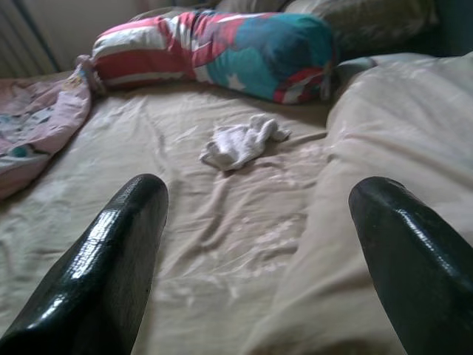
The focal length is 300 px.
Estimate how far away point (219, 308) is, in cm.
36.1
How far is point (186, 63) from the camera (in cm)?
87.6
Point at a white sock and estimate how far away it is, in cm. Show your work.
Pixel: (240, 144)
Opposite edges: (204, 163), (275, 119)
Apparent size = √((275 − 204)² + (163 − 119)²) = 84 px
Actual size ≈ 17.8 cm
Distance from the camera = focal length × actual size ÷ apparent size = 300 × 17.8 ÷ 84 = 63.6 cm
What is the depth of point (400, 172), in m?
0.343
